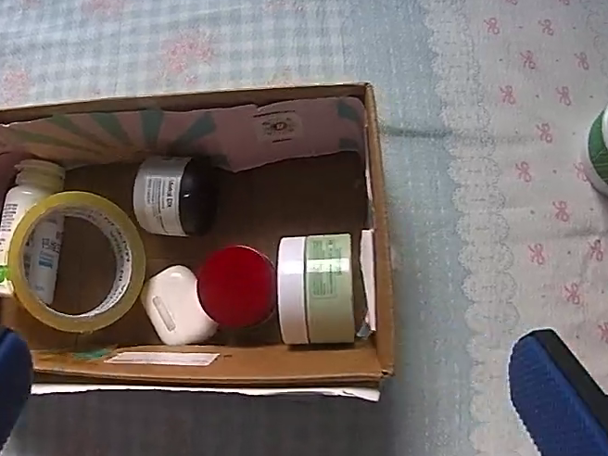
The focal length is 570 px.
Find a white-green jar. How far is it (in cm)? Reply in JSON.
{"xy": [315, 288], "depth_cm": 31.8}
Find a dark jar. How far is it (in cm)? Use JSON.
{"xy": [174, 196], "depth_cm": 36.8}
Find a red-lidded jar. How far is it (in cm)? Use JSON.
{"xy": [234, 284], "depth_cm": 35.4}
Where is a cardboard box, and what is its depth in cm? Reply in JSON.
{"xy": [371, 186], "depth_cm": 30.6}
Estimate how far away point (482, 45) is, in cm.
41.4
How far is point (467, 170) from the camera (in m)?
0.39
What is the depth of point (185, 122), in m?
0.36
